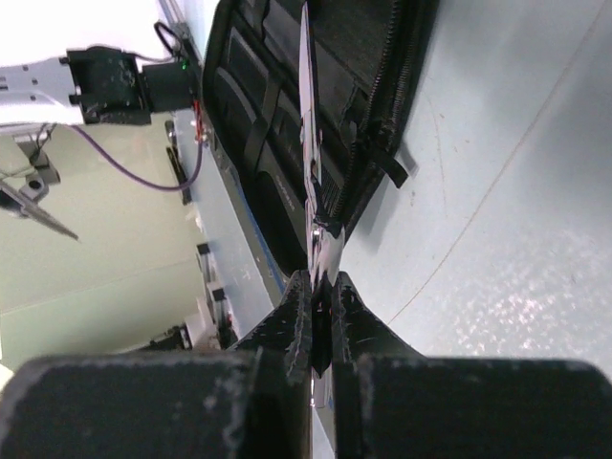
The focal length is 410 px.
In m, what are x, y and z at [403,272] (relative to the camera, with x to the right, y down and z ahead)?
(0.049, 0.021, 0.205)

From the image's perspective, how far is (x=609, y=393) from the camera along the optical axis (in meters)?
0.031

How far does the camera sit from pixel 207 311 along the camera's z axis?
1.126 metres

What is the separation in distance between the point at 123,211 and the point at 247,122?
5.106 ft

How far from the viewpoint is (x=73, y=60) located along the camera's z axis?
48.3 cm

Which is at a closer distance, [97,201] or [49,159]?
[49,159]

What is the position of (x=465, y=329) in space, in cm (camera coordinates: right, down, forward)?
(6.7, 4.2, 16.9)

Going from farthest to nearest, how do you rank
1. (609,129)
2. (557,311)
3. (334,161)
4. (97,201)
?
(97,201)
(334,161)
(557,311)
(609,129)

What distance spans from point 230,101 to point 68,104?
259 millimetres

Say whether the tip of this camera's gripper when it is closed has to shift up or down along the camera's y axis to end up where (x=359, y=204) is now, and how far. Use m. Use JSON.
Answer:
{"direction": "up", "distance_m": 0.030}

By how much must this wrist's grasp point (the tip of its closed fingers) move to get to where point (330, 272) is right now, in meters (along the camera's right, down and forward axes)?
(0.001, -0.005, -0.022)

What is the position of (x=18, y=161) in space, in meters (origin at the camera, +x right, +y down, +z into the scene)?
(-0.647, -0.154, 0.952)

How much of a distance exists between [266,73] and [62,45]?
677mm

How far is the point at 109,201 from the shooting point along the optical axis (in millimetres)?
1665

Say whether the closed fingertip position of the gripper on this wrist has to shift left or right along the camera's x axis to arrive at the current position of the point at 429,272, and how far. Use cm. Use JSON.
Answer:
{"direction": "right", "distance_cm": 4.9}

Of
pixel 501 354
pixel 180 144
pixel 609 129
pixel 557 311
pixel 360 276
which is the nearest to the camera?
pixel 609 129

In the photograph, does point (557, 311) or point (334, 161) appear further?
point (334, 161)

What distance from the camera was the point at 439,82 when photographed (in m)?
0.148

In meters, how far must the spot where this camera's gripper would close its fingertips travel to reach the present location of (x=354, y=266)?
0.110

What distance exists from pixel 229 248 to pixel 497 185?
22.60 inches

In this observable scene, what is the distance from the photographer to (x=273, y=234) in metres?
0.266

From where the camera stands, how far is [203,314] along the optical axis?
3.732 ft

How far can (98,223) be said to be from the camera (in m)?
1.668

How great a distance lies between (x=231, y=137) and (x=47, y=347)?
1.917 metres

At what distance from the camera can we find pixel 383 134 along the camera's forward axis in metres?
0.175

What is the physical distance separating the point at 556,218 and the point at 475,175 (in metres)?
0.033

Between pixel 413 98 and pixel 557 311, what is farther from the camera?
pixel 413 98
